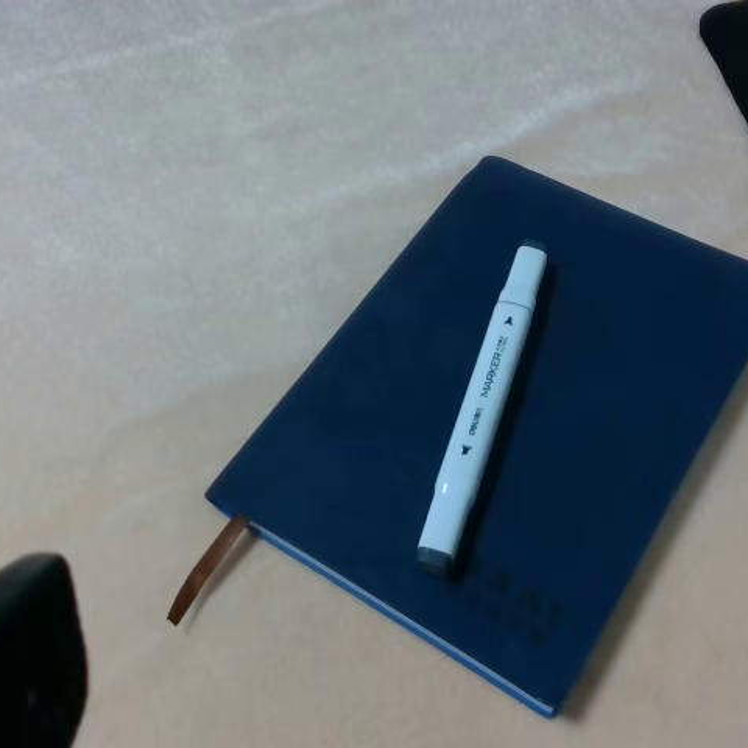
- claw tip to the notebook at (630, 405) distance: 0.263 meters
